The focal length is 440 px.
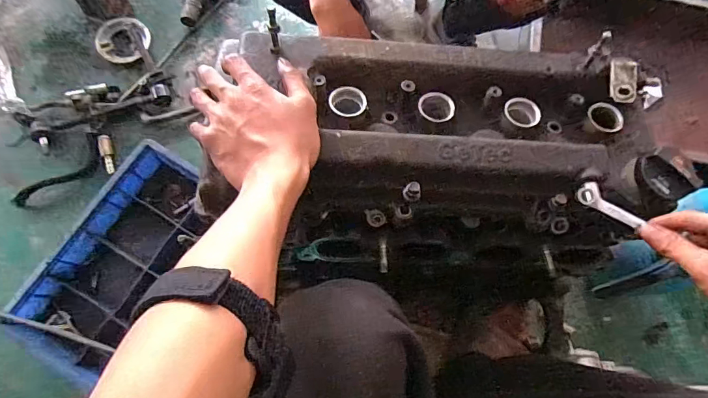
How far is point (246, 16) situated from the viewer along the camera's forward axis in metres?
1.141

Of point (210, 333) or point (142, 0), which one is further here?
point (142, 0)

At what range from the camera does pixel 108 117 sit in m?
1.008

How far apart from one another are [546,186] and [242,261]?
11.99 inches

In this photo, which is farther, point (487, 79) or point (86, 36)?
point (86, 36)

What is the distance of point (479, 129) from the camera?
1.471 ft

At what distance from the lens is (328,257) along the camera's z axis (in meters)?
0.488

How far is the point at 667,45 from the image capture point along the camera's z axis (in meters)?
1.083

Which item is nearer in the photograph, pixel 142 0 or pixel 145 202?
pixel 145 202

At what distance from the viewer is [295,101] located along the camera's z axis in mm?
380

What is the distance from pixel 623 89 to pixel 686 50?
0.922m

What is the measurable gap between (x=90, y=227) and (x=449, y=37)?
2.903ft

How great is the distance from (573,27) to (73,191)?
120.8 centimetres

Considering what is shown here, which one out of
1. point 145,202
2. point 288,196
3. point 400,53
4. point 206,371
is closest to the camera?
point 206,371

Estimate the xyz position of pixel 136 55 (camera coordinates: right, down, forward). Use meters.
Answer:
(-0.510, -0.337, 1.065)

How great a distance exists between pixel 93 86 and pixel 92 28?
0.627ft

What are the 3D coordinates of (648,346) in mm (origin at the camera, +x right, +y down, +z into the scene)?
(676, 339, 993)

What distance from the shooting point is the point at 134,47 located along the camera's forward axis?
1.067m

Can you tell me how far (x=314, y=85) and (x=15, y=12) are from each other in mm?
1088

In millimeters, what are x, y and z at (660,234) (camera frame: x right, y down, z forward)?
(257, 30, 363)

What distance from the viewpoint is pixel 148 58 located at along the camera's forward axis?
105.5 centimetres

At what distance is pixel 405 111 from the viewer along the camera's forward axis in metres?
0.455

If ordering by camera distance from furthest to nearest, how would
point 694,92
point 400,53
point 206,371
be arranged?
point 694,92
point 400,53
point 206,371
